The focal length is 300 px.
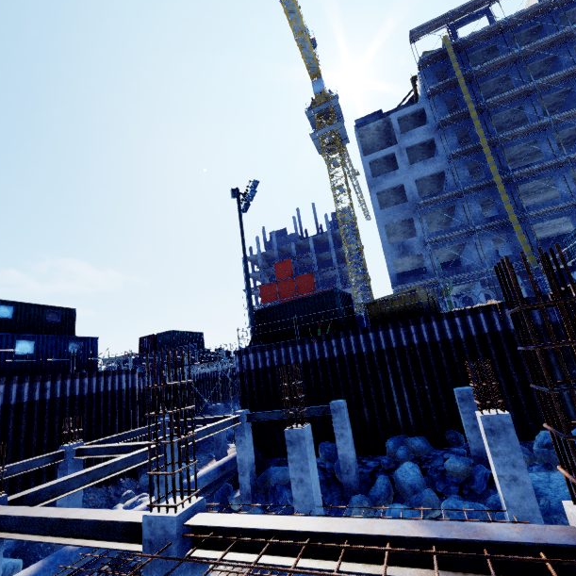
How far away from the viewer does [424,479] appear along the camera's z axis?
37.6 feet

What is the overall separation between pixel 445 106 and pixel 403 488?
36181mm

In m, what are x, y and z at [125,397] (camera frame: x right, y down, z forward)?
(-10.70, 7.25, 19.87)

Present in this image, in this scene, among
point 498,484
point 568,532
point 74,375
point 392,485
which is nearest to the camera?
point 568,532

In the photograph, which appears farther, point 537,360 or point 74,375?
point 74,375

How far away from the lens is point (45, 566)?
26.7ft

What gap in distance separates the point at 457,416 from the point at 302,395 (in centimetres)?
864

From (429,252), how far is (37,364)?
3219 centimetres

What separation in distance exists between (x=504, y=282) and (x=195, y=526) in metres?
4.91

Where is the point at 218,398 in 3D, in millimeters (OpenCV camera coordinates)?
(-8059, 12804, 34822)

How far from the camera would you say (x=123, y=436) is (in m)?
14.4

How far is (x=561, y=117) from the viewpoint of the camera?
87.8 ft

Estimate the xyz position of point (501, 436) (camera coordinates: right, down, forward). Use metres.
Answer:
(4.80, 3.36, 6.78)

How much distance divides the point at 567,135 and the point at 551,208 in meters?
10.2

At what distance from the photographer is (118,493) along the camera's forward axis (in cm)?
1731

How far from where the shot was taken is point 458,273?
28637 mm

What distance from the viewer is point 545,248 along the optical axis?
26.4 meters

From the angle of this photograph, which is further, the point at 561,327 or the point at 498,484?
the point at 561,327

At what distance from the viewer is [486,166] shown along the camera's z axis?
29468 mm

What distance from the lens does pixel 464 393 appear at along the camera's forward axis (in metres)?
11.4

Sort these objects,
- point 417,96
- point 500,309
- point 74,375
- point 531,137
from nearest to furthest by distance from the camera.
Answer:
1. point 500,309
2. point 74,375
3. point 531,137
4. point 417,96

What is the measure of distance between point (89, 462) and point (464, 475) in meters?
18.8
